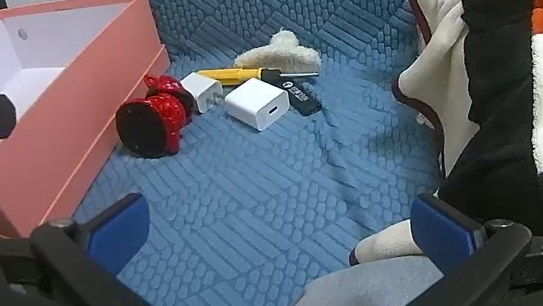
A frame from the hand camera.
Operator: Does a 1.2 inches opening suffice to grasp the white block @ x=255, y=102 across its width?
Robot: no
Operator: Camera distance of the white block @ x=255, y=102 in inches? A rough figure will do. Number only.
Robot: 19
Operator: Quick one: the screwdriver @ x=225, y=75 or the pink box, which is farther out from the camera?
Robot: pink box
